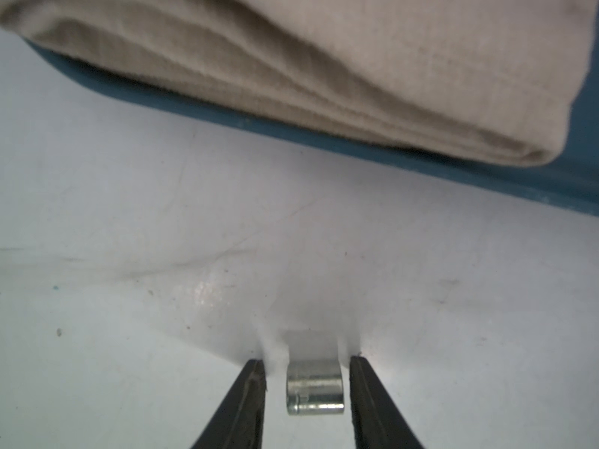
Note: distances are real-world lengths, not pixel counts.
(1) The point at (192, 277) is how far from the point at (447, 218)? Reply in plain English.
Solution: They're about 0.088 m apart.
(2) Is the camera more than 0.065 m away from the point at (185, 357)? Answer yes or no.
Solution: yes
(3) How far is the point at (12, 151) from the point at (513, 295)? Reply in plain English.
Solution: roughly 0.168 m
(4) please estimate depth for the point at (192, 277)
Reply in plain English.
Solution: That's 0.088 m.
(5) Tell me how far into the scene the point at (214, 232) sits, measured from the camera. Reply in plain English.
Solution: Depth: 0.083 m.
